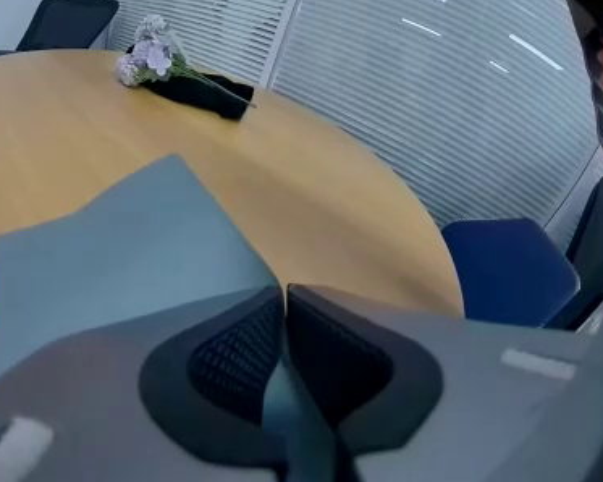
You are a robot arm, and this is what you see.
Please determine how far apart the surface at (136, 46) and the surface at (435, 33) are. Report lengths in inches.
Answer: 30.1 inches
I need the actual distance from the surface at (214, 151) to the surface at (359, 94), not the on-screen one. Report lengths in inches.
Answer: 22.1 inches
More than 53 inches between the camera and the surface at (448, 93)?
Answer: no
